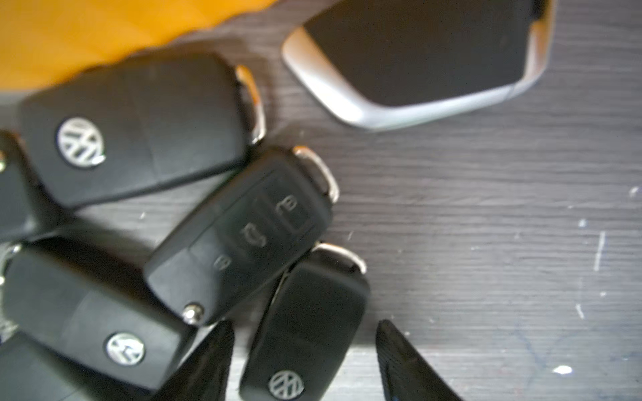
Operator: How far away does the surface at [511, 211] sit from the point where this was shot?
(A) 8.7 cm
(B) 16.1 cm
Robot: A
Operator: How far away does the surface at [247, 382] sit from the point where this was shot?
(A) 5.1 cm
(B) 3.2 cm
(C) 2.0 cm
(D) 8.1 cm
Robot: D
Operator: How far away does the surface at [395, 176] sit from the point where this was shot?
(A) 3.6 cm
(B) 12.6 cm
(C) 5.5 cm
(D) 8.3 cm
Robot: D
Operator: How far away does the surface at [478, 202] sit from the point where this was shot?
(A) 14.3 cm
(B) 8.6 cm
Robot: B
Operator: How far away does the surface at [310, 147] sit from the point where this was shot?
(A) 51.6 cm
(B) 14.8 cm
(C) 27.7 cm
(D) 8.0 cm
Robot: D
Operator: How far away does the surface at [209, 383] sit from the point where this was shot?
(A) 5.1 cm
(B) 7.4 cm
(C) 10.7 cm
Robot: B
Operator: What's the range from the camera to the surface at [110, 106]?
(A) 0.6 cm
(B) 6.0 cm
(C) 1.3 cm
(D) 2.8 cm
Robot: B
